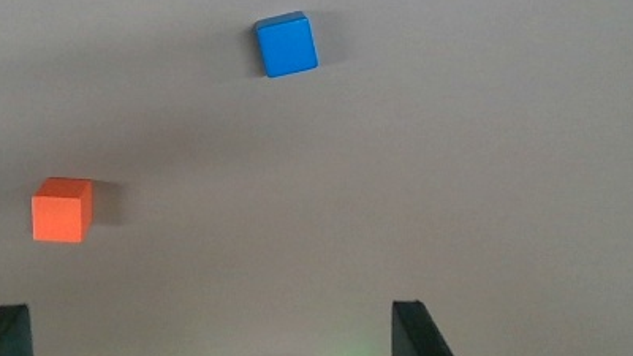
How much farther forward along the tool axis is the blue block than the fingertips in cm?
about 41.9 centimeters

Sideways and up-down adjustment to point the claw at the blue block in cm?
4.6 centimeters to the right and 6.2 centimeters up

